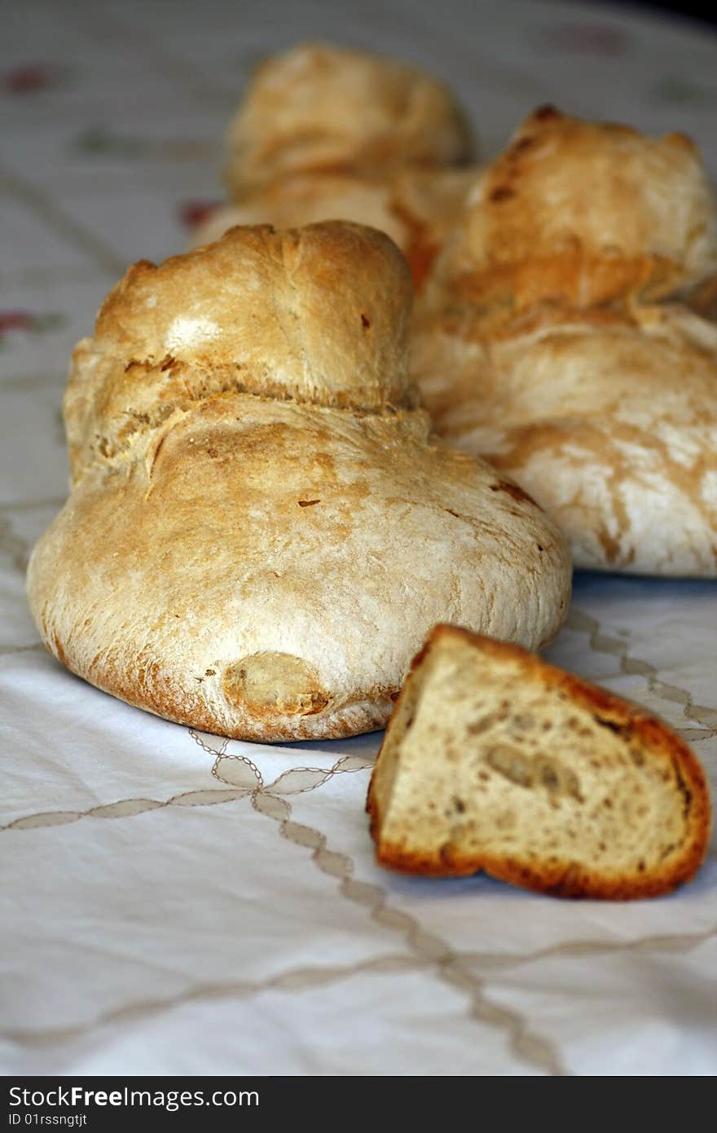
Quick one: is the golden crusted bread at (273, 495) under 120 mm wide? no
The slice of bread at (534, 778): how long? Measured along its longest side, the slice of bread at (534, 778) is about 112 mm.
Of the two, the blurred bread in background at (348, 148) and the slice of bread at (534, 778), which one is farther back? Checking the blurred bread in background at (348, 148) against the slice of bread at (534, 778), the farther from the camera turns out to be the blurred bread in background.
How far do you reckon the golden crusted bread at (273, 495) is from the blurred bread in background at (348, 148)? The Euclidean distance from the golden crusted bread at (273, 495) to the blurred bread in background at (348, 148) measures 521 mm.
